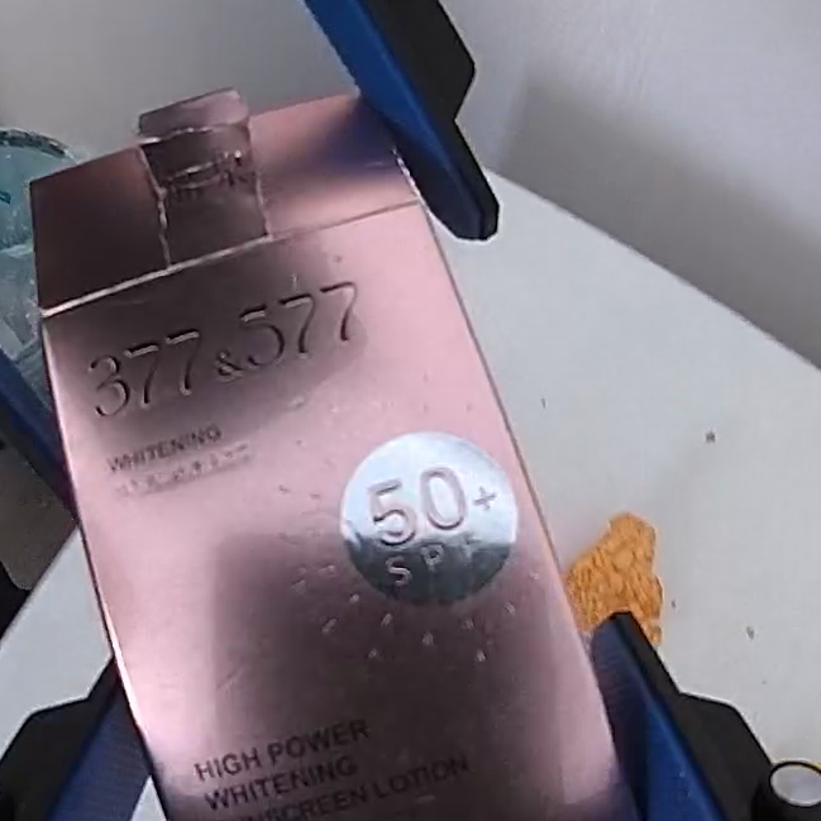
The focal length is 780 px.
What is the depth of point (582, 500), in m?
0.261
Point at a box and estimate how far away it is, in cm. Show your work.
Location: (373, 621)
Edges: (131, 704), (556, 565)
Size in pixels = sqrt((556 - 131)^2 + (704 - 565)^2) = 447 px
True size ≈ 6.1 cm
Distance from the camera = focal length * true size / size in pixels = 780 * 6.1 / 447 = 10.6 cm
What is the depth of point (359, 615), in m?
0.101
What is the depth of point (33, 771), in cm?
8.1
